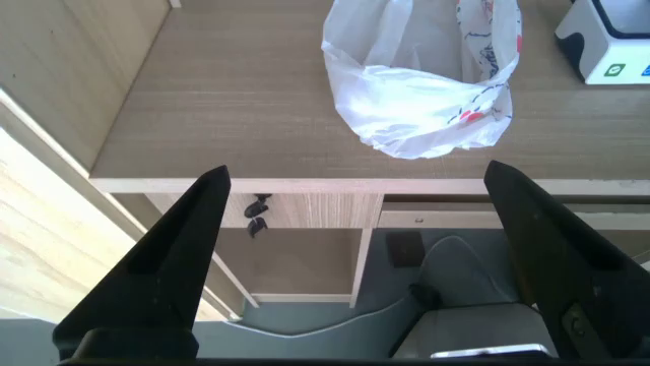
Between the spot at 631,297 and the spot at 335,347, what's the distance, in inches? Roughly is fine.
36 inches
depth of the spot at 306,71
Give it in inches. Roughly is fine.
18 inches
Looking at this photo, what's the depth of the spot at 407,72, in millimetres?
303 millimetres
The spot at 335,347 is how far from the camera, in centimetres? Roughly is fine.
90 centimetres
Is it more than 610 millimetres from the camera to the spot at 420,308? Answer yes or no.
Yes
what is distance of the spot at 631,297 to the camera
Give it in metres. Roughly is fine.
0.07 metres
